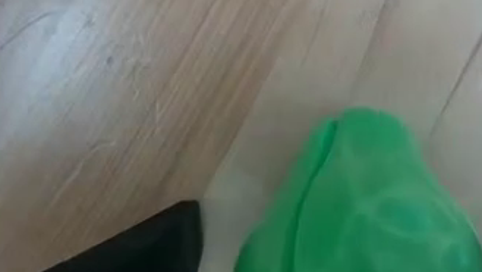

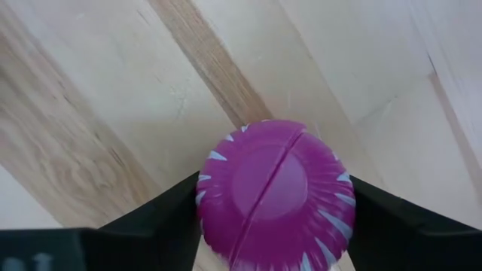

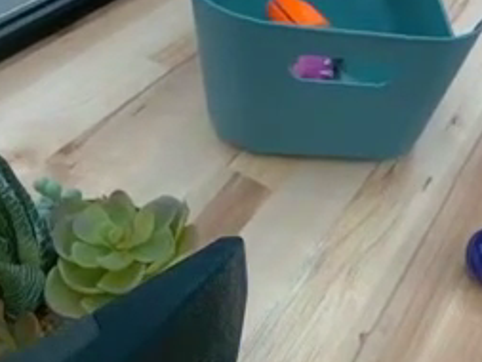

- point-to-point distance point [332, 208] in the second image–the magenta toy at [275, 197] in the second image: 17 millimeters
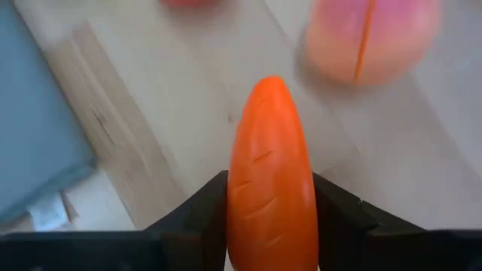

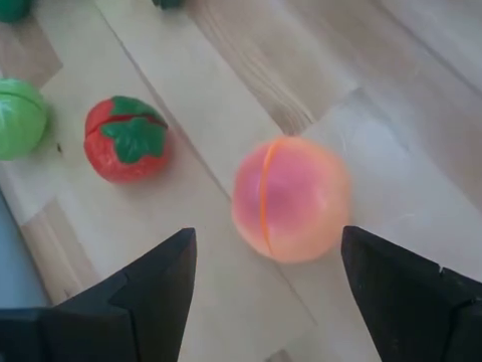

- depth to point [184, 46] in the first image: 108 millimeters
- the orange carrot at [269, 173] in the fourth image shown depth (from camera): 74 millimeters
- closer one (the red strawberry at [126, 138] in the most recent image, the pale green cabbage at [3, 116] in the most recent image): The red strawberry
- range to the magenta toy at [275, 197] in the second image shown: 69 millimeters
